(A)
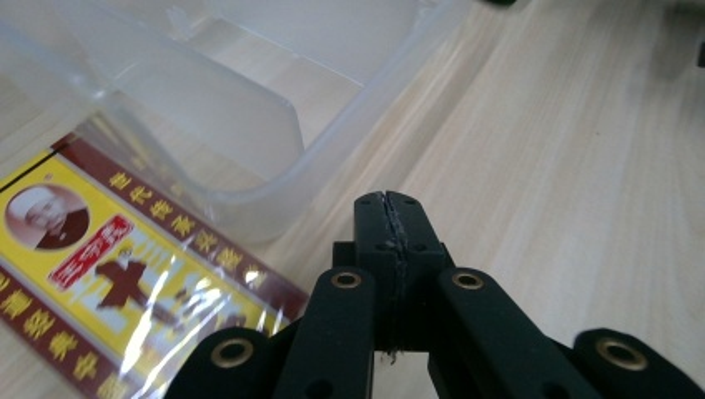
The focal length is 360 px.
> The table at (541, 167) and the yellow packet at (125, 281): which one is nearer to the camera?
the yellow packet
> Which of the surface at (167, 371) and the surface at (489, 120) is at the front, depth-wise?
the surface at (167, 371)
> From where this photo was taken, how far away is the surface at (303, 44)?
21.8 cm
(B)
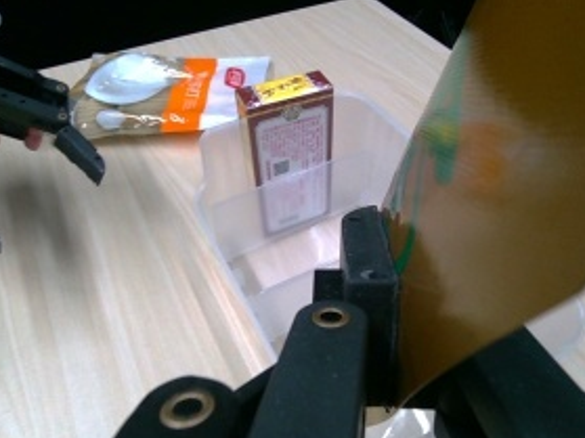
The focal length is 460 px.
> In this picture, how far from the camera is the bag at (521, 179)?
4.9 cm
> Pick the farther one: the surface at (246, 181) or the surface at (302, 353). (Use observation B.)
the surface at (246, 181)
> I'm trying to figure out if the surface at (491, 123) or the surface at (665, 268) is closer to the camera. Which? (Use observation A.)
the surface at (665, 268)
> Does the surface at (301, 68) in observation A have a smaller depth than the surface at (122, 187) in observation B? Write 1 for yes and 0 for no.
1
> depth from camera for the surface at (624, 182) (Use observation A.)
18.0 cm
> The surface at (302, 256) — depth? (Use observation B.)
35.5 cm
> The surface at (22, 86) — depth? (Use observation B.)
31.7 cm
